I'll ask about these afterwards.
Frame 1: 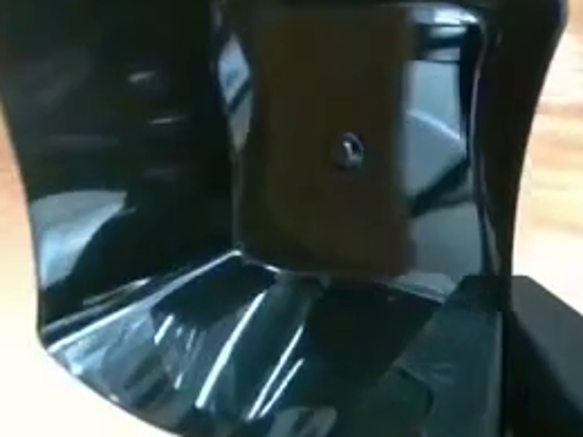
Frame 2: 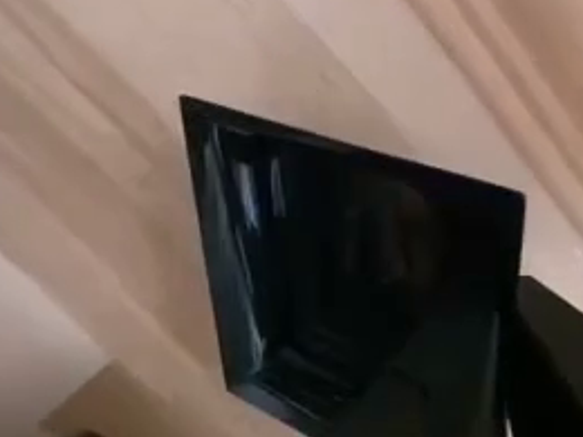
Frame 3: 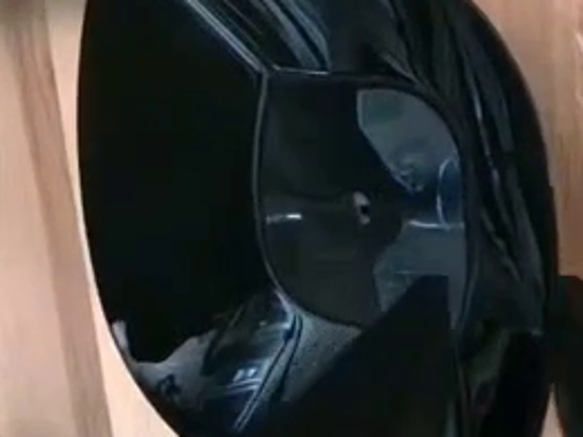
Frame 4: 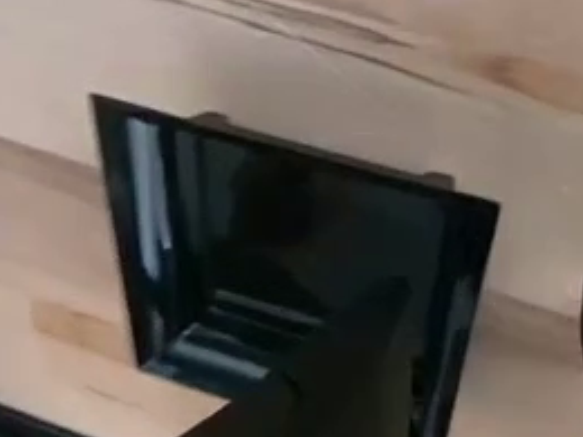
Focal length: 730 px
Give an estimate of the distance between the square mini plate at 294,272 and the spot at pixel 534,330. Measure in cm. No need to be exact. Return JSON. {"value_cm": 4}
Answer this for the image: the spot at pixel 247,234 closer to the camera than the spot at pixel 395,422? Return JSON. {"value": false}
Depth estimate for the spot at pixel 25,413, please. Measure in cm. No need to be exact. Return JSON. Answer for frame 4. {"value_cm": 22}
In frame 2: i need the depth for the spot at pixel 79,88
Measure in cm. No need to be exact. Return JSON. {"value_cm": 15}
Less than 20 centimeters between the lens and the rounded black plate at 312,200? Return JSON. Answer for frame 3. {"value": true}
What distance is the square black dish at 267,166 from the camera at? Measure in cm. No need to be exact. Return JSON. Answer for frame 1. {"value_cm": 14}
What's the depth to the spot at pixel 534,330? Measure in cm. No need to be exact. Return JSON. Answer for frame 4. {"value_cm": 13}
